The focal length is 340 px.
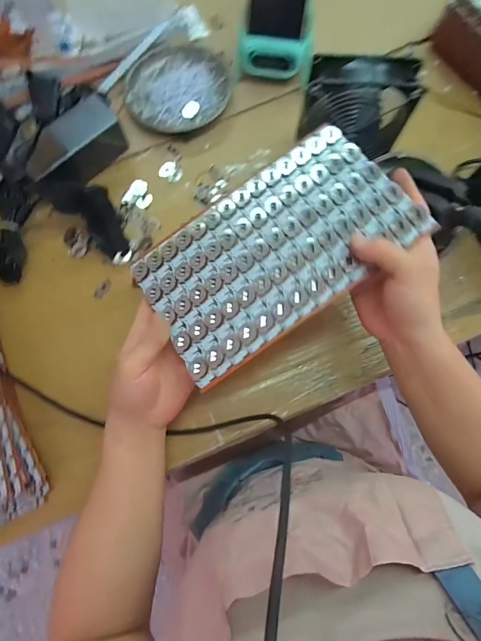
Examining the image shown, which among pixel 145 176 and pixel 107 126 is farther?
pixel 145 176

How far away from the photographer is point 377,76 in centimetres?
36.9

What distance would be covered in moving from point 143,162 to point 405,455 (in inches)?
22.21

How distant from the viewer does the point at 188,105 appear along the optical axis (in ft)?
1.505

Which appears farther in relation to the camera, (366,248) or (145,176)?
(145,176)

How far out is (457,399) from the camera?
0.303 meters

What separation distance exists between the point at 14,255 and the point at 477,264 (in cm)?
57.4

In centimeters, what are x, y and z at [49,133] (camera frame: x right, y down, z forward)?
(-22.9, -22.4, 40.8)

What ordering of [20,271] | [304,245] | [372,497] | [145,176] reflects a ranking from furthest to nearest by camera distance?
[145,176]
[20,271]
[304,245]
[372,497]

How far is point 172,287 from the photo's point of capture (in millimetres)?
330

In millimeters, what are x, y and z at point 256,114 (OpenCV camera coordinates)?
(22, -282, 463)

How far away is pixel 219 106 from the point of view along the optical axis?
0.463m

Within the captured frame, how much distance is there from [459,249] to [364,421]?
0.863 ft

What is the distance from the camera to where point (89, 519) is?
12.13 inches

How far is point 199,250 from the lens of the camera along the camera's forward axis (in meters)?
0.336

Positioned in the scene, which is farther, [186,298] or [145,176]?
[145,176]

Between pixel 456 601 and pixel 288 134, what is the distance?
0.488 metres

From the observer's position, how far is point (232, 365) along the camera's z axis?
29.7 cm

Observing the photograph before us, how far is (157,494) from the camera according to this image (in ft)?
1.108

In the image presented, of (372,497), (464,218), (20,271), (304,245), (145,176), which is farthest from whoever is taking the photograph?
(145,176)

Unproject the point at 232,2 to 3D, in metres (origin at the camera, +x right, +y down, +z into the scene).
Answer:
(-0.011, -0.462, 0.494)

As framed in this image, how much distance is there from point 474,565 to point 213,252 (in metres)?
0.300

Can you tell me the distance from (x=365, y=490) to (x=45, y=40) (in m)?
0.661
